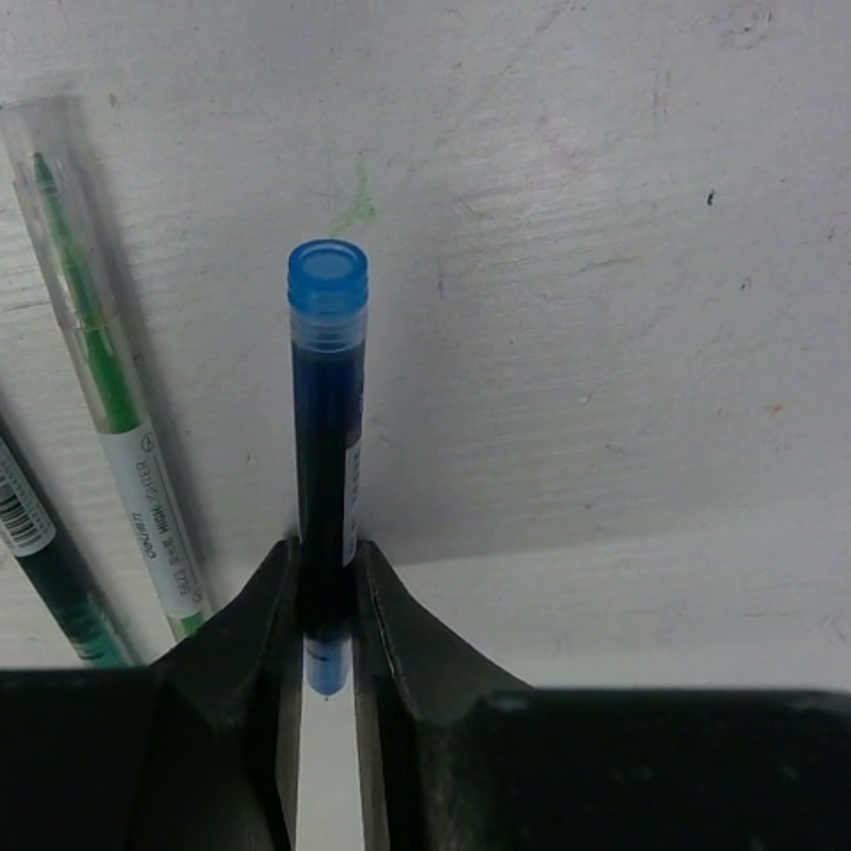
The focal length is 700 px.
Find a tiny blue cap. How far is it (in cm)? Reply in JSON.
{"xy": [325, 266], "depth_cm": 8.6}
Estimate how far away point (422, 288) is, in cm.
11.6
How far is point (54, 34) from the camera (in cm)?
9.5
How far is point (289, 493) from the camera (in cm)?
14.1
